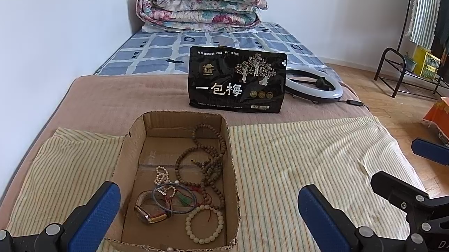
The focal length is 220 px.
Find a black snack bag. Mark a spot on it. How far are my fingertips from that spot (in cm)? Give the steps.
Where the fingertips would meet: at (206, 179), depth ≈ 13.1 cm
Black snack bag: at (236, 83), depth ≈ 50.6 cm
Ahead = object depth - fingertip depth = 50.6 - 13.1 = 37.5 cm
Right of the fingertips ≈ 7.1 cm
Down from the fingertips ≈ -13.0 cm
Straight-line distance = √(ahead² + right² + down²) = √(37.5² + 7.1² + (-13.0)²) = 40.3 cm
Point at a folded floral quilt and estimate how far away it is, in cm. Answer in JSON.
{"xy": [199, 5], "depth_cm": 107.0}
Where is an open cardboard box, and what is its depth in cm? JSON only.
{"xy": [127, 155], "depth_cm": 34.7}
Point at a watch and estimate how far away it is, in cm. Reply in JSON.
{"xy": [150, 214], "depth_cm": 29.9}
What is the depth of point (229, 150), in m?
0.35
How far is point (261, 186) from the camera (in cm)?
35.4
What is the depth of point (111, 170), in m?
0.36
